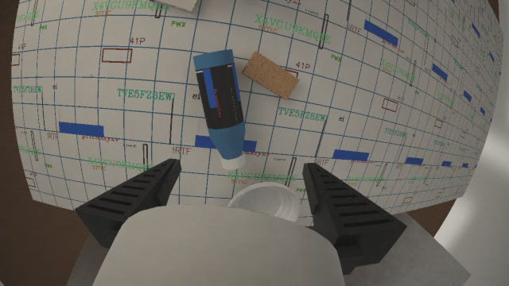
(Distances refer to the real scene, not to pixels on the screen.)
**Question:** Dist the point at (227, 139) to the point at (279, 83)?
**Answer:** 4 inches

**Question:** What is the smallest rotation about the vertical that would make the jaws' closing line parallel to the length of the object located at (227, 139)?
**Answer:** 81°

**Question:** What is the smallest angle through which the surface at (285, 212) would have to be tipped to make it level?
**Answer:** 46°

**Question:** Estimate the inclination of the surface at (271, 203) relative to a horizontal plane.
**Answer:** 0°

